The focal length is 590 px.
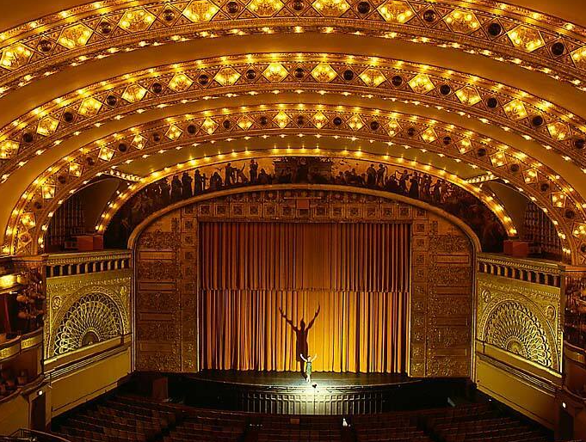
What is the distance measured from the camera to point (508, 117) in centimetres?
1320

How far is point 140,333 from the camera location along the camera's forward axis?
22.7 m

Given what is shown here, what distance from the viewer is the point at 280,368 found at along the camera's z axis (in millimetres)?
23110

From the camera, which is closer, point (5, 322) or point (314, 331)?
point (5, 322)

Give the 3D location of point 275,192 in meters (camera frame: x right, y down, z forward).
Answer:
(-0.64, -1.08, 22.00)

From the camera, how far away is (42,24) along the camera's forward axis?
29.9ft

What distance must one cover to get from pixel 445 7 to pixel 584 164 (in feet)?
21.0

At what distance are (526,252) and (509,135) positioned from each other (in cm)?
605

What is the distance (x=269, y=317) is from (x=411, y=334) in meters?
5.48

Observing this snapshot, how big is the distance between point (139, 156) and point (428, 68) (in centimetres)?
922

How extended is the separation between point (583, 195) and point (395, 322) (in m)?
9.15

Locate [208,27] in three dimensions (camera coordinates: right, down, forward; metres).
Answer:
(-1.39, -3.19, 9.70)

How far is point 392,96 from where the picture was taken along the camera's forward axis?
13008 millimetres

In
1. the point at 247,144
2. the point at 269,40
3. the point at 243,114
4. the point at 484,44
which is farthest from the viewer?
the point at 247,144

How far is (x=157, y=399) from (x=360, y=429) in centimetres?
784

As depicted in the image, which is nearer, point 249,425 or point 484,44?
point 484,44

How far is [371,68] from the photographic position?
491 inches

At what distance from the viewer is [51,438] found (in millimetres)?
16493

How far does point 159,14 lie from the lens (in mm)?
9531

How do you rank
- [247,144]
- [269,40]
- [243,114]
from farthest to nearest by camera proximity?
[247,144] > [243,114] > [269,40]

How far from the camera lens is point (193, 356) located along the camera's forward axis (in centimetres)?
2257

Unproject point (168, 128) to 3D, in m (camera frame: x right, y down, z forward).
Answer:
(-3.54, -2.63, 16.71)

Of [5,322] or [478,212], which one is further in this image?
[478,212]
